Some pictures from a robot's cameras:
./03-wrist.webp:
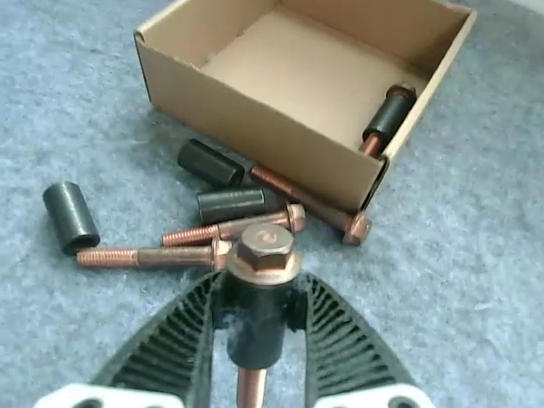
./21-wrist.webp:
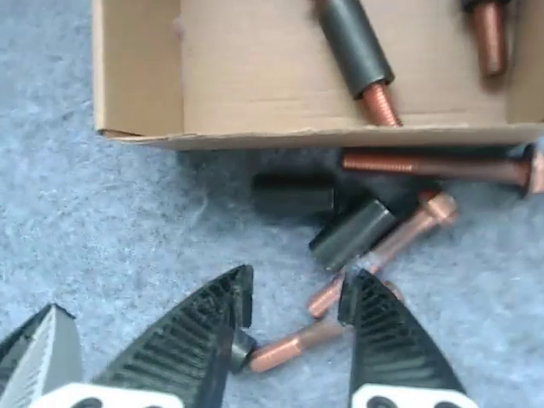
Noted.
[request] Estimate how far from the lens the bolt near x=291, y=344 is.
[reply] 16.6 cm
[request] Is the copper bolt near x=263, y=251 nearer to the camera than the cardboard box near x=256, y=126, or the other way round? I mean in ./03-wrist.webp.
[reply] the copper bolt
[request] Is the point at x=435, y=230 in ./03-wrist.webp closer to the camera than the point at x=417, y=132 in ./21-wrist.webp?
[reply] no
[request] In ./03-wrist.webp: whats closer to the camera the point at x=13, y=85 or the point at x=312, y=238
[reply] the point at x=312, y=238
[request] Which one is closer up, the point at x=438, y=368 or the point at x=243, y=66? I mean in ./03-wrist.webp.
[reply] the point at x=438, y=368
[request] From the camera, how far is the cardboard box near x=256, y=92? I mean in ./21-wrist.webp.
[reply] 17.4 cm
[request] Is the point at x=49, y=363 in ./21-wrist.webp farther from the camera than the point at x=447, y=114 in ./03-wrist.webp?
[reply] no
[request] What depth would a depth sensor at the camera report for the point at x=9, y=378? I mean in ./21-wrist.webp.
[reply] 13.9 cm
